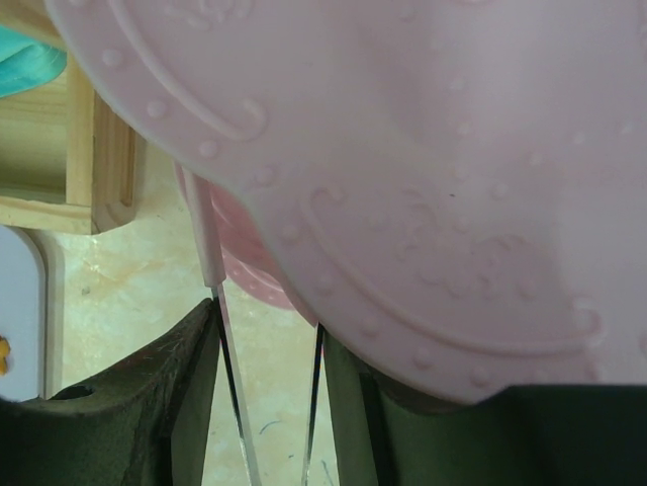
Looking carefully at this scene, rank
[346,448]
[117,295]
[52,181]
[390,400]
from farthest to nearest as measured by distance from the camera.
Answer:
[117,295] > [52,181] > [346,448] > [390,400]

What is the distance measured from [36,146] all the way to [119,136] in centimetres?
6.8

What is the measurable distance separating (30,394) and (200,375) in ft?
0.883

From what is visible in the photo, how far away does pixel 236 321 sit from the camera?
0.928 feet

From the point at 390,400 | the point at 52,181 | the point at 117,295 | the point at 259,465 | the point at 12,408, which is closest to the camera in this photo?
the point at 12,408

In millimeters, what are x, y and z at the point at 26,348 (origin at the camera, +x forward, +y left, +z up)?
(285, 207, -74)

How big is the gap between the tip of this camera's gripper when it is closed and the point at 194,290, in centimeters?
14.7

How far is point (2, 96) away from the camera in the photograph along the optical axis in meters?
0.246

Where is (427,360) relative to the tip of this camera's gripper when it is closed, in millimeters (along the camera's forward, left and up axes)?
(-72, -35, 1)

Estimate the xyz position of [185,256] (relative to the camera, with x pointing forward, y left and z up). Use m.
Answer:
(0.274, 0.089, -0.009)

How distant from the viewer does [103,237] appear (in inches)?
10.70

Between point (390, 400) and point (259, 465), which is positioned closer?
point (390, 400)

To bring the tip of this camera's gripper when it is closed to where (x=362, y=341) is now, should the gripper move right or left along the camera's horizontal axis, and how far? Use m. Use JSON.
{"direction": "right", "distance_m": 0.024}

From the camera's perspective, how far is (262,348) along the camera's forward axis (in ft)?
0.941

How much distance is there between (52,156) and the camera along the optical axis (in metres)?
0.256

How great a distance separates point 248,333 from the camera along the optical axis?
28.5cm

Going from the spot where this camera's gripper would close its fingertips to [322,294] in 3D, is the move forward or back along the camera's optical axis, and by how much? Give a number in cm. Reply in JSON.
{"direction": "back", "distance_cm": 7.1}

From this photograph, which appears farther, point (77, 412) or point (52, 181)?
point (52, 181)

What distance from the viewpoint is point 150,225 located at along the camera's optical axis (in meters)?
0.270

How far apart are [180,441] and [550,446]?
7.1 cm

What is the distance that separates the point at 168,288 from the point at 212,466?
0.446ft

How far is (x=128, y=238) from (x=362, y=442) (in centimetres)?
23.5

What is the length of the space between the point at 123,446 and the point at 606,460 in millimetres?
51

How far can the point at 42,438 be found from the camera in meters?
0.040

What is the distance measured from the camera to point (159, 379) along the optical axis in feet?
0.254

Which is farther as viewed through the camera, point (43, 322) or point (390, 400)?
point (43, 322)

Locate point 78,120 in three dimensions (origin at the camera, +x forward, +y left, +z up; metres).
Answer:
(0.206, 0.122, 0.060)
